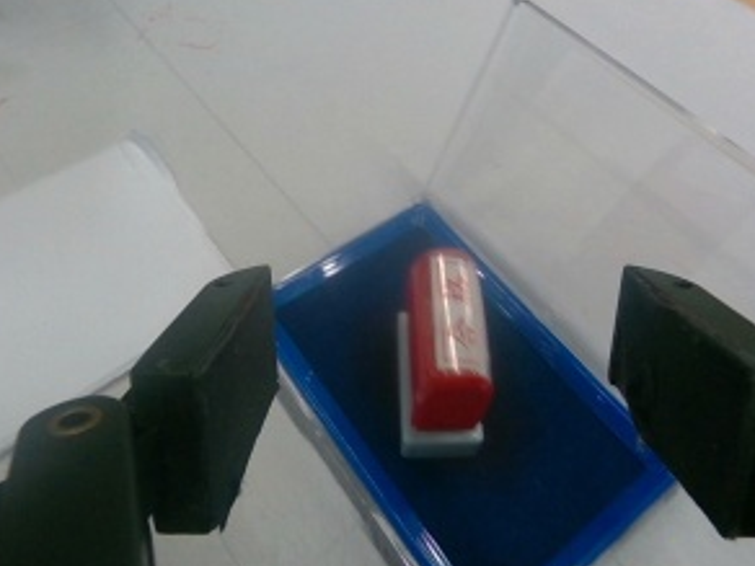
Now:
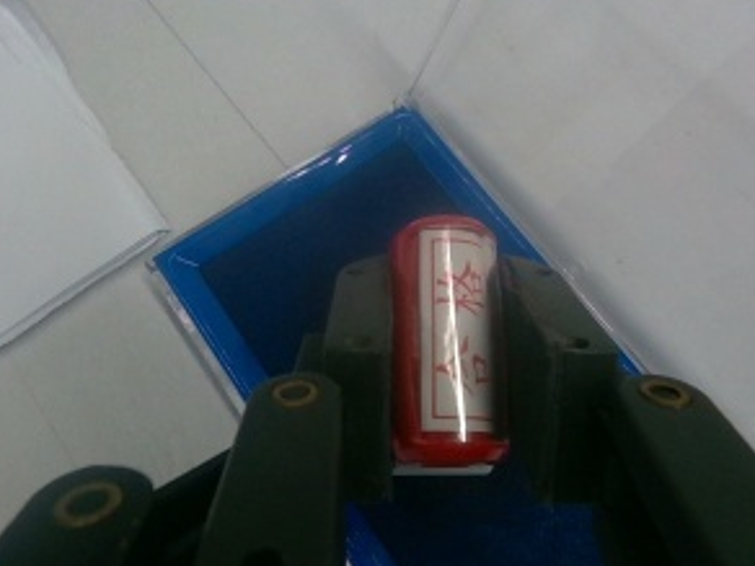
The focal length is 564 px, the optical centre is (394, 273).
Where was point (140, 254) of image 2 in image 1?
hidden
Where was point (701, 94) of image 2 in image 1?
[641, 192]
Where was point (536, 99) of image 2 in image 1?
[516, 198]
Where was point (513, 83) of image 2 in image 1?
[499, 188]
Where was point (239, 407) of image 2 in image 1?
[300, 412]
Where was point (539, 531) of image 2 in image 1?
[526, 496]
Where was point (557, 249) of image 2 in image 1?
[536, 303]
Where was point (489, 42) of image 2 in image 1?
[481, 160]
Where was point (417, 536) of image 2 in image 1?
[434, 499]
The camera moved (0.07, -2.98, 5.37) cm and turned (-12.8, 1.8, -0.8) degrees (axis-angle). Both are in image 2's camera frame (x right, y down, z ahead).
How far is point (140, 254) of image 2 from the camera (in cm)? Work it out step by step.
Same point in image 1: hidden, so can't triangulate
Depth by eye ≈ 15.8 cm
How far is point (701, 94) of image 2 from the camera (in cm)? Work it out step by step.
Same point in image 1: (641, 192)
Lens distortion: small
With the camera's turn undone = (641, 192) rotated by (12.8, -1.8, 0.8) degrees = (636, 63)
Parallax in x = 636 − 701 = -65 px
Pixels from centre = 636 − 394 = 242 px
Depth = (focal length × move right − pixels from centre × move ahead) ÷ parallax = (564 × 0.07 − 242 × 5.37) ÷ (-65) = (39.48 − 1299.54) ÷ (-65) = -1260.06 ÷ (-65) = 19.4 cm
